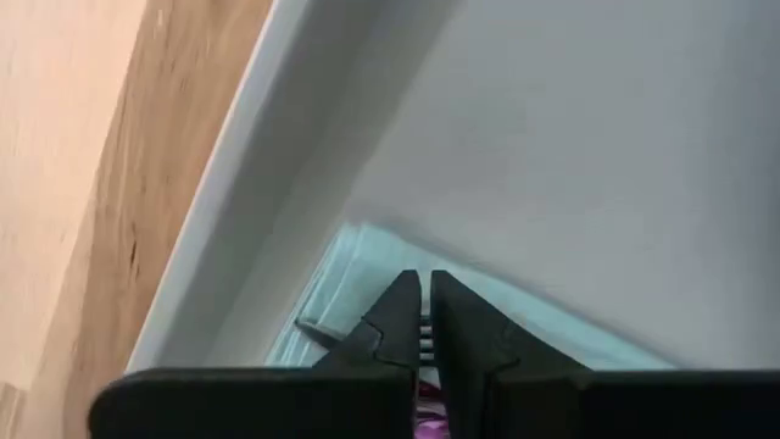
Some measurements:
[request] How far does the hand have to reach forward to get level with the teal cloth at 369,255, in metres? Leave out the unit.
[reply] 0.022
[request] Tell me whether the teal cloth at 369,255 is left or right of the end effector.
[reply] left
